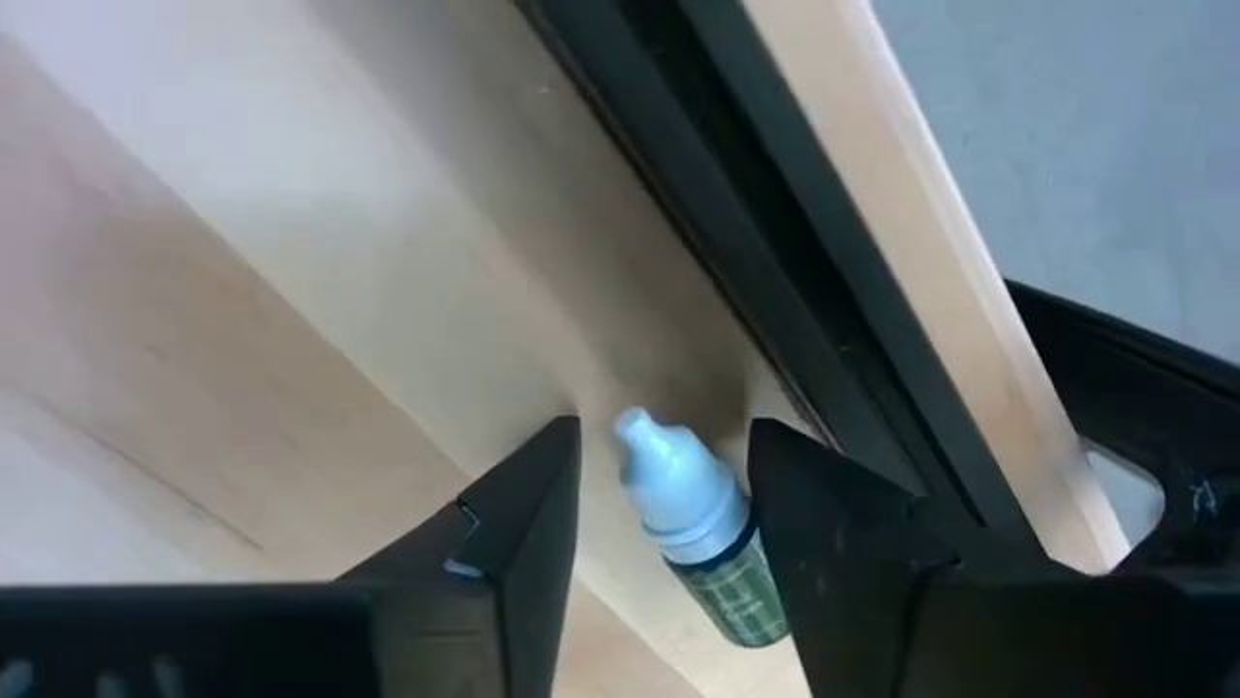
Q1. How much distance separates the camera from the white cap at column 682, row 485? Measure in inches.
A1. It's 4.0 in away.

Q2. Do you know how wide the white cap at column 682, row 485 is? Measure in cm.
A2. Close to 1.5 cm.

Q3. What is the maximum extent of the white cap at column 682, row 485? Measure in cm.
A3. I'd guess 2.8 cm.

